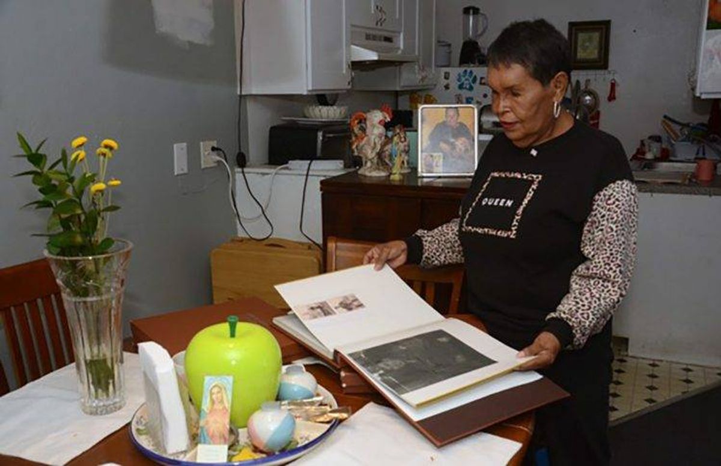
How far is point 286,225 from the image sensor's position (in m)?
2.65

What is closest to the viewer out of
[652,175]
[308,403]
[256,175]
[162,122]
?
[308,403]

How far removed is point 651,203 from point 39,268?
8.36 feet

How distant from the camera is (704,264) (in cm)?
292

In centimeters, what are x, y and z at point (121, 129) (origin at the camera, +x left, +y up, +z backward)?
(75, 33, -203)

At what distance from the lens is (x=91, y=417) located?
3.50ft

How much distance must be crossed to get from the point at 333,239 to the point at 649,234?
1899 millimetres

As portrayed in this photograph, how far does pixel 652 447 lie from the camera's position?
236cm

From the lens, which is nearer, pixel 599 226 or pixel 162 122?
pixel 599 226

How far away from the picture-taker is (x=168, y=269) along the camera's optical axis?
2295 millimetres

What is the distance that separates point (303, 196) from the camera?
260 centimetres

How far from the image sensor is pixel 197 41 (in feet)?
7.68

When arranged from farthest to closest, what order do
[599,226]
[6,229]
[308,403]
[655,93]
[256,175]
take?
[655,93], [256,175], [6,229], [599,226], [308,403]

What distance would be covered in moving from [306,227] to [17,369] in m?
1.38

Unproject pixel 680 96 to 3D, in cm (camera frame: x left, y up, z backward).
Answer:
(-197, 84, -398)

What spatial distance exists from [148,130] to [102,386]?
49.1 inches

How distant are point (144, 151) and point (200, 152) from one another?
31 centimetres

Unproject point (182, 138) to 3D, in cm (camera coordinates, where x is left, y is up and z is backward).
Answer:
(64, 34, -231)

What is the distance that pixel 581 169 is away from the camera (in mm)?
1348

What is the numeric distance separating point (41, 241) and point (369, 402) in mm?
1164

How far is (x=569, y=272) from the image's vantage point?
4.55ft

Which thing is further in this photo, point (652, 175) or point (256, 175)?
point (652, 175)

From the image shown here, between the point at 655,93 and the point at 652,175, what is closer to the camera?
the point at 652,175
